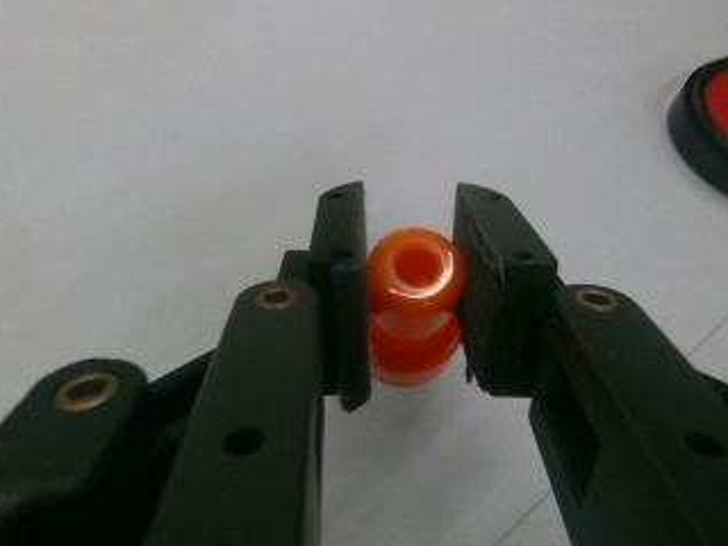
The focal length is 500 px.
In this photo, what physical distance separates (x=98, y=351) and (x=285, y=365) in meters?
0.091

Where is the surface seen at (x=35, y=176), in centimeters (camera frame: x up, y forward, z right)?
(3.1, 16.1, -10.6)

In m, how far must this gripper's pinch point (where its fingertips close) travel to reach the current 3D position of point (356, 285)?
0.027

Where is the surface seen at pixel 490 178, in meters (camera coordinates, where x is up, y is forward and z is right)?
(0.032, 0.166, 0.043)

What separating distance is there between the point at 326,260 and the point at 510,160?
4.36 inches

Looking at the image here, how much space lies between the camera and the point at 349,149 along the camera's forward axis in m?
0.171

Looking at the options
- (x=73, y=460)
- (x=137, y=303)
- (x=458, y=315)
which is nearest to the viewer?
(x=73, y=460)

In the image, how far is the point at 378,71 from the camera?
0.191m

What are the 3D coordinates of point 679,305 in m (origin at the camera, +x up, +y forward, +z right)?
(-0.010, 0.144, 0.094)

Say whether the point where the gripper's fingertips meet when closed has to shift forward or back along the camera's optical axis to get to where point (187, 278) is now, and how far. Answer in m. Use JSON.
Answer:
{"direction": "forward", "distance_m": 0.036}

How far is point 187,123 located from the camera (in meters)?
0.174

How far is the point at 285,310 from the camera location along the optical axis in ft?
0.246

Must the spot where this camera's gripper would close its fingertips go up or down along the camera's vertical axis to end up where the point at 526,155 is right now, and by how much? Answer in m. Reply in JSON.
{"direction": "up", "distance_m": 0.037}

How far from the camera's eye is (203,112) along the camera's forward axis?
177 millimetres

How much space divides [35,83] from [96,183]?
5.8cm

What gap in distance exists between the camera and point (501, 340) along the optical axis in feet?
0.282

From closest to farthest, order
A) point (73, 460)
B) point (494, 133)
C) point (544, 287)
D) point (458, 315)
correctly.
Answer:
point (73, 460)
point (544, 287)
point (458, 315)
point (494, 133)

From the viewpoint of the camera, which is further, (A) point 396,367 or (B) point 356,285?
(A) point 396,367

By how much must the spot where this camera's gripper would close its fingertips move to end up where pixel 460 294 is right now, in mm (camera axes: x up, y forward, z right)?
(-9, -6, 13)

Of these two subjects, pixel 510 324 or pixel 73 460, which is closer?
pixel 73 460

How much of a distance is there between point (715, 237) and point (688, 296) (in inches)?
1.07

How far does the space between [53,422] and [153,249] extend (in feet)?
0.325

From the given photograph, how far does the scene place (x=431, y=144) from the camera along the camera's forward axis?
0.567 ft

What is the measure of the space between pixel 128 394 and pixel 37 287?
4.07 inches

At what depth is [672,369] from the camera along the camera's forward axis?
62 mm

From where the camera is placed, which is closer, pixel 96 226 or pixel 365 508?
pixel 365 508

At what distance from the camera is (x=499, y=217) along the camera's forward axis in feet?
0.319
